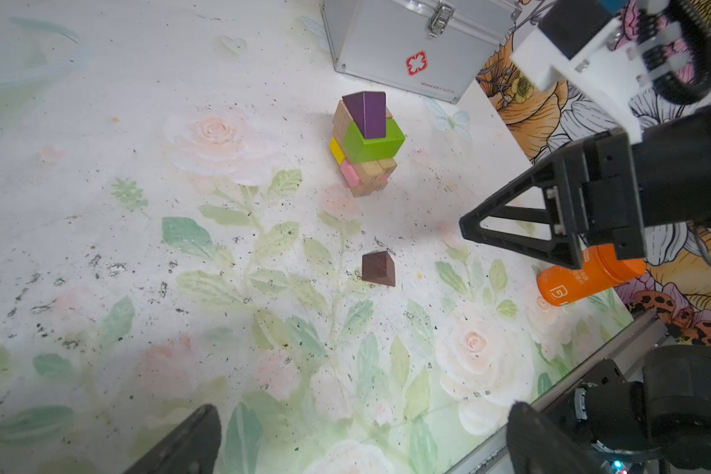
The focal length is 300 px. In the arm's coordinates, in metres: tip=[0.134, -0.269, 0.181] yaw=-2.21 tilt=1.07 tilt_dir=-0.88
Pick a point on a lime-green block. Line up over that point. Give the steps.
Lime-green block: at (362, 150)
Going straight down, the gripper lands at: (274, 440)
Gap right in the picture ~ 0.044 m
Gap up in the picture ~ 0.246 m
Picture right, in the arm's axes = (cos(yaw), sin(yaw)) = (cos(-2.21), sin(-2.21)) = (-0.597, -0.803)
Picture up, in the arm's axes = (-sin(yaw), cos(yaw)) = (0.803, -0.597)
Move = gap right * picture right + gap up * picture up = 0.044 * (-0.597, -0.803) + 0.246 * (0.803, -0.597) = (0.171, -0.182) m
New position = tip + move = (0.134, -0.269) + (0.171, -0.182) = (0.305, -0.451) m
Length of the move = sqrt(0.171**2 + (-0.182)**2) = 0.250 m
Lined up before moving (within 0.02 m)? 0.250 >= 0.02, so no
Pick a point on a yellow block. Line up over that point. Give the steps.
Yellow block: at (333, 145)
Going straight down, the gripper lands at: (274, 440)
Gap right in the picture ~ 0.023 m
Gap up in the picture ~ 0.289 m
Picture right, in the arm's axes = (cos(yaw), sin(yaw)) = (cos(-2.21), sin(-2.21)) = (-0.597, -0.803)
Picture up, in the arm's axes = (-sin(yaw), cos(yaw)) = (0.803, -0.597)
Move = gap right * picture right + gap up * picture up = 0.023 * (-0.597, -0.803) + 0.289 * (0.803, -0.597) = (0.218, -0.191) m
New position = tip + move = (0.134, -0.269) + (0.218, -0.191) = (0.352, -0.460) m
Length of the move = sqrt(0.218**2 + (-0.191)**2) = 0.290 m
Lined up before moving (within 0.02 m)? 0.290 >= 0.02, so no
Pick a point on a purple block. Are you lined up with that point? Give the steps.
Purple block: at (365, 103)
Going straight down, the gripper lands at: (274, 440)
Gap right in the picture ~ 0.033 m
Gap up in the picture ~ 0.269 m
Picture right, in the arm's axes = (cos(yaw), sin(yaw)) = (cos(-2.21), sin(-2.21)) = (-0.597, -0.803)
Picture up, in the arm's axes = (-sin(yaw), cos(yaw)) = (0.803, -0.597)
Move = gap right * picture right + gap up * picture up = 0.033 * (-0.597, -0.803) + 0.269 * (0.803, -0.597) = (0.196, -0.187) m
New position = tip + move = (0.134, -0.269) + (0.196, -0.187) = (0.330, -0.456) m
Length of the move = sqrt(0.196**2 + (-0.187)**2) = 0.271 m
Lined up (within 0.02 m)? 0.271 >= 0.02, so no
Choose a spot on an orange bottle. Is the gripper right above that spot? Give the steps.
Orange bottle: at (564, 286)
Going straight down, the gripper lands at: (274, 440)
Gap right in the picture ~ 0.353 m
Gap up in the picture ~ 0.164 m
Picture right, in the arm's axes = (cos(yaw), sin(yaw)) = (cos(-2.21), sin(-2.21)) = (-0.597, -0.803)
Picture up, in the arm's axes = (-sin(yaw), cos(yaw)) = (0.803, -0.597)
Move = gap right * picture right + gap up * picture up = 0.353 * (-0.597, -0.803) + 0.164 * (0.803, -0.597) = (-0.079, -0.381) m
New position = tip + move = (0.134, -0.269) + (-0.079, -0.381) = (0.055, -0.650) m
Length of the move = sqrt((-0.079)**2 + (-0.381)**2) = 0.389 m
Lined up (within 0.02 m)? 0.389 >= 0.02, so no
